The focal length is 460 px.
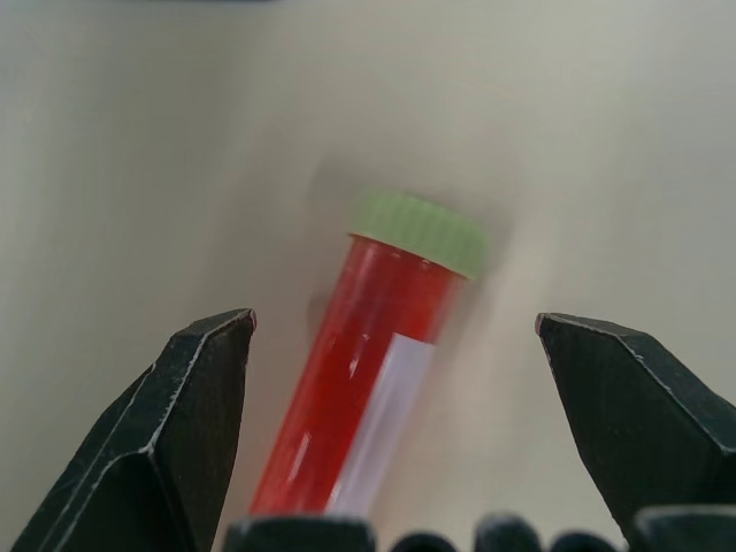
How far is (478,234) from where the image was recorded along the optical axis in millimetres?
131

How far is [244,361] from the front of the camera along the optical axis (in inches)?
3.70

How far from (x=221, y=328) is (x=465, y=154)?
9.5 cm

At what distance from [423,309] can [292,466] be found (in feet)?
0.182

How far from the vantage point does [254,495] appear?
129mm

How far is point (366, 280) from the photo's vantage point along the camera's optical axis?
12.2 cm

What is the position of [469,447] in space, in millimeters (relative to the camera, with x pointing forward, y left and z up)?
(131, -31, -50)

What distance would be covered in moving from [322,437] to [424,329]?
4.0cm

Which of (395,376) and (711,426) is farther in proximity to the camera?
(395,376)

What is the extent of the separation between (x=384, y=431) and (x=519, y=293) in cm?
5.7

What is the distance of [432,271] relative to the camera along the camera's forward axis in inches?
4.73

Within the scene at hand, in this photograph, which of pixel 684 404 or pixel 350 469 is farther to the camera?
pixel 350 469

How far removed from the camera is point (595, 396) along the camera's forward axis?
0.263ft

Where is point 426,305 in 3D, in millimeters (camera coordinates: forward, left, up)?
(121, -17, -8)

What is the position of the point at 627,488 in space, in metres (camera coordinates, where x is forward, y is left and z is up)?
(0.072, -0.042, -0.034)

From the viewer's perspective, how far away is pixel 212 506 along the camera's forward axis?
2.78 inches

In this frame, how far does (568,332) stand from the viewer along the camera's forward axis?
0.090 m

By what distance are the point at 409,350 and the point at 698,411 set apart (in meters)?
0.070

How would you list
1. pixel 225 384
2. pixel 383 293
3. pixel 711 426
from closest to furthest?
pixel 711 426 < pixel 225 384 < pixel 383 293

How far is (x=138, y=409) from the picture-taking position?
0.061 meters

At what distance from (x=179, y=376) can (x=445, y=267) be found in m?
0.076

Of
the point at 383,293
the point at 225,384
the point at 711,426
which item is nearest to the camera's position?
the point at 711,426
